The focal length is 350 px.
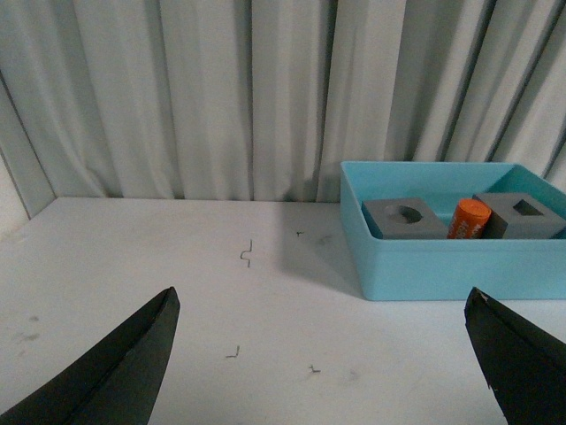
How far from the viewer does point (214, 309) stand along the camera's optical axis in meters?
0.452

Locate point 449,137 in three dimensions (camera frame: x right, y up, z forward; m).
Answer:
(0.294, 0.141, 0.619)

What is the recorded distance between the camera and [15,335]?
0.412 m

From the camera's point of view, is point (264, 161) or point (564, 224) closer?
point (564, 224)

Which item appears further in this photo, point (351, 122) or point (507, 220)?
point (351, 122)

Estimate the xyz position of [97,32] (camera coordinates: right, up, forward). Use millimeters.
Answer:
(-271, 271, 512)

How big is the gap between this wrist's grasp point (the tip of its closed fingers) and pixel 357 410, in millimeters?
297

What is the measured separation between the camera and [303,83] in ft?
1.837

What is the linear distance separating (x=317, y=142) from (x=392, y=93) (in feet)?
0.470

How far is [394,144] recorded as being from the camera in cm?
63.0

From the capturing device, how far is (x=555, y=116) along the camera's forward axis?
580mm

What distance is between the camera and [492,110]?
0.573 metres

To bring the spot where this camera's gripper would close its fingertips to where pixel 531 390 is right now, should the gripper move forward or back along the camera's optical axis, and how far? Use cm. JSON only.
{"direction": "back", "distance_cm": 2.5}

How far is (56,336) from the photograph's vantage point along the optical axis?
41.1cm

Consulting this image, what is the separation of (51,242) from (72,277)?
11.1 centimetres

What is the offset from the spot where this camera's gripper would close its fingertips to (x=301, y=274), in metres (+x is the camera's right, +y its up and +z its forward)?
(0.018, -0.060, 0.410)

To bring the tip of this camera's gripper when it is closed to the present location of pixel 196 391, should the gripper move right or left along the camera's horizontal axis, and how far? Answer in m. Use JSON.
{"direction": "left", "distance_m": 0.096}

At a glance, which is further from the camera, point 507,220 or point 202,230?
point 202,230

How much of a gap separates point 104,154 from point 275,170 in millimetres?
310

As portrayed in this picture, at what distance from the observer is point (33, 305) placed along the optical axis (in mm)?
452

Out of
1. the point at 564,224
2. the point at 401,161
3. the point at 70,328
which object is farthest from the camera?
the point at 401,161

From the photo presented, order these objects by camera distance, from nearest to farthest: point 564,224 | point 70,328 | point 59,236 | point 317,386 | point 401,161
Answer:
point 317,386, point 70,328, point 564,224, point 59,236, point 401,161

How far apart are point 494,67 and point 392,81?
6.13 inches

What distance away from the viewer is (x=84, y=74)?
56.1 centimetres

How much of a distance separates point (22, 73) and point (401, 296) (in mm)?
650

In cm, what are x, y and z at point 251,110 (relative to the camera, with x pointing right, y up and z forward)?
(-5.2, 18.0, 59.1)

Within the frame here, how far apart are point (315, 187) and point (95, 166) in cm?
41.2
